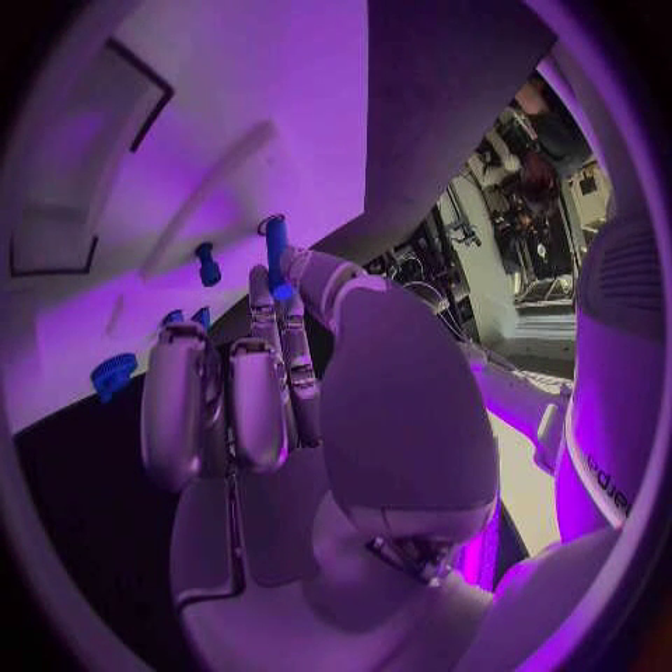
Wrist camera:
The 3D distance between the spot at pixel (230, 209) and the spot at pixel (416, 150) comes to seventeen centimetres.
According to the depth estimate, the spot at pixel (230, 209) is nine centimetres from the camera.
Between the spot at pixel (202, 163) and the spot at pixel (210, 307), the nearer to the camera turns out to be the spot at pixel (202, 163).
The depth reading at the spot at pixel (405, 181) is nineteen centimetres.
